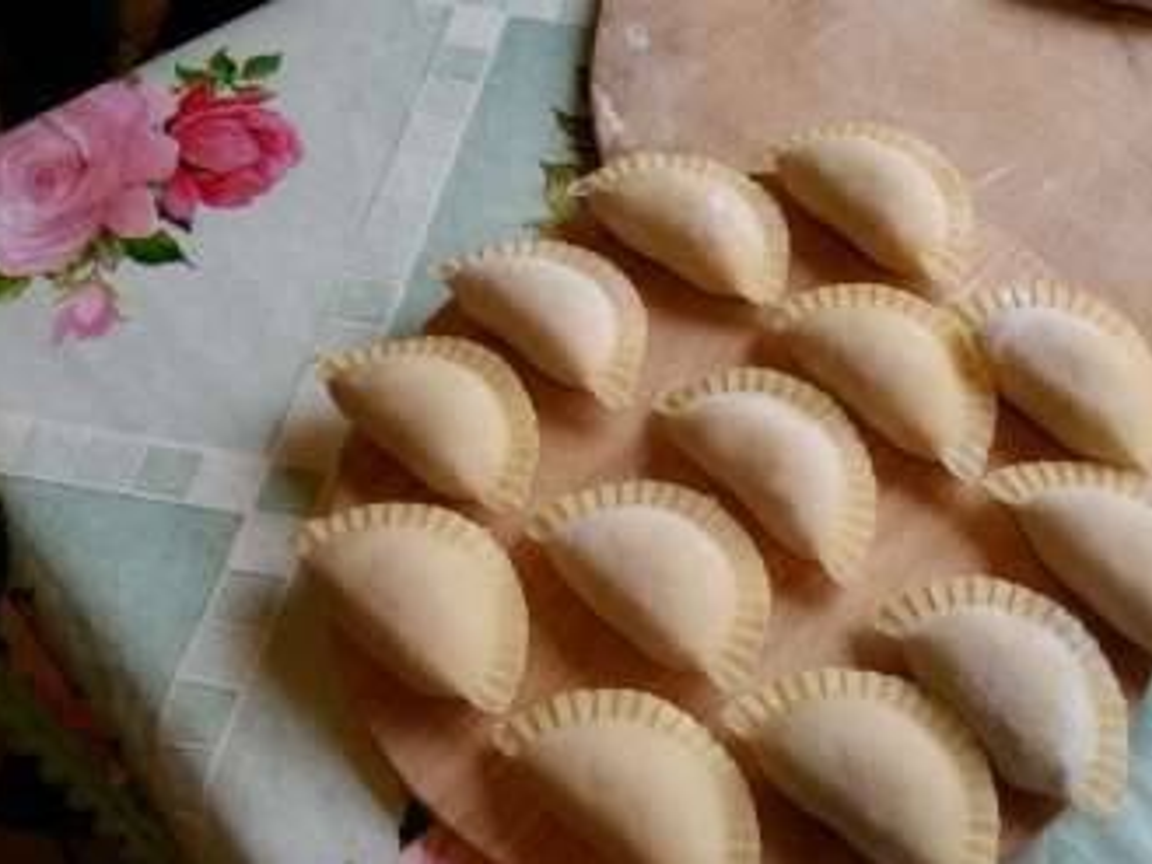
Need the dumpling at 1020,683's length. Report lengths in centimetres.
=> Around 7.8 cm
